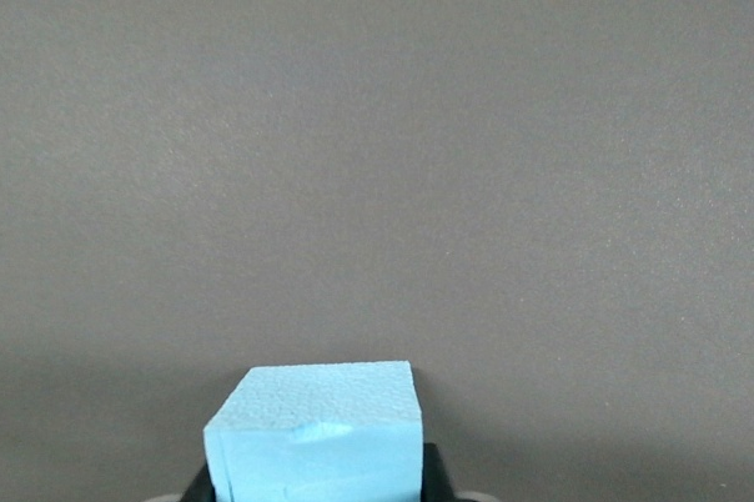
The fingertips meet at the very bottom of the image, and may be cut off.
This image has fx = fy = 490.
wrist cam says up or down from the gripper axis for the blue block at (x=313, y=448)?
Up.
